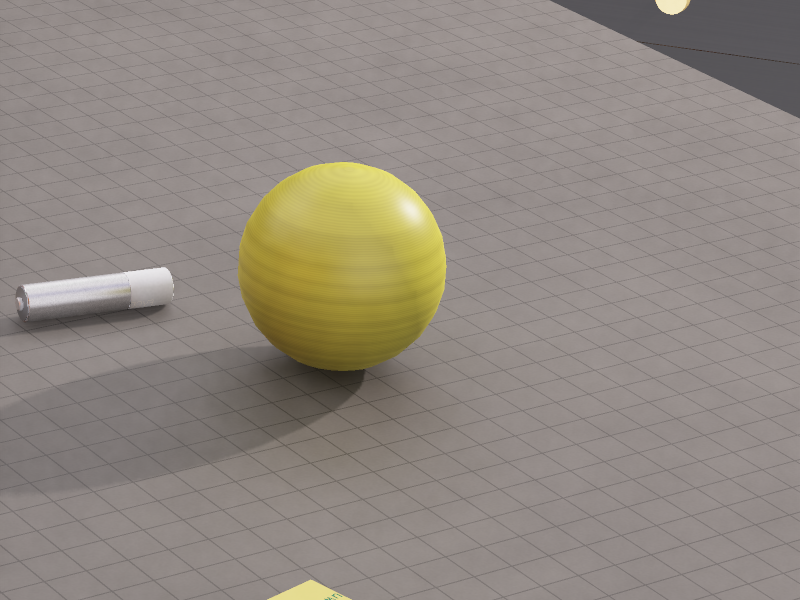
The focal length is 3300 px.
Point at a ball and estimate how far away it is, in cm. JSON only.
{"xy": [342, 266], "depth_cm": 87.1}
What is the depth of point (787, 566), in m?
0.818
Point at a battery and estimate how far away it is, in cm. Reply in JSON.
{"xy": [94, 294], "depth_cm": 92.1}
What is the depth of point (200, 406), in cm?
87.7
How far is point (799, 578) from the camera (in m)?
0.813
